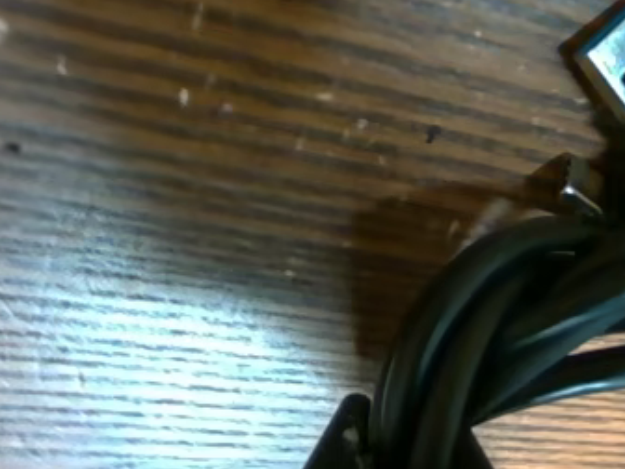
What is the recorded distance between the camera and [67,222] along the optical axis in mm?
86

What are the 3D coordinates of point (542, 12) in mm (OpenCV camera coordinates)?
(29, -28, 73)

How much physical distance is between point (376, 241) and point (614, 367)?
0.124ft

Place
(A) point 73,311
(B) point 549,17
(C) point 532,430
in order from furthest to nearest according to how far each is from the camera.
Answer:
1. (C) point 532,430
2. (A) point 73,311
3. (B) point 549,17

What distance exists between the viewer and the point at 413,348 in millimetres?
79

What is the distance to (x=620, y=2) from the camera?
7.2cm

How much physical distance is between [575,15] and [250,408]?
79 mm

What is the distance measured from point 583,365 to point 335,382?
0.137 ft

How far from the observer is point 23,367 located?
0.098m

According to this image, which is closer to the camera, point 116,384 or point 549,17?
point 549,17

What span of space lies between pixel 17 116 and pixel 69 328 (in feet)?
0.106

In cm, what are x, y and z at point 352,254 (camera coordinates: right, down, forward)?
(0.6, 0.3, 9.0)

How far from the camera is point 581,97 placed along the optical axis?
7.9 centimetres

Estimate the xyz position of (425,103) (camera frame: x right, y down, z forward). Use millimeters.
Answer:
(15, -17, 79)

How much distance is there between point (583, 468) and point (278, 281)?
0.261 ft

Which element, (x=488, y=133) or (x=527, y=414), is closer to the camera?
(x=488, y=133)

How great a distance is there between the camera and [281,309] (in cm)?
9.5

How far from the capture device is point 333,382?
103mm

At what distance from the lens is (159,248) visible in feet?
0.290

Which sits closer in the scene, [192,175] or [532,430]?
[192,175]

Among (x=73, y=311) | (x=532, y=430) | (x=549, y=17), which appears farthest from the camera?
(x=532, y=430)

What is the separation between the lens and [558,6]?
0.238 ft
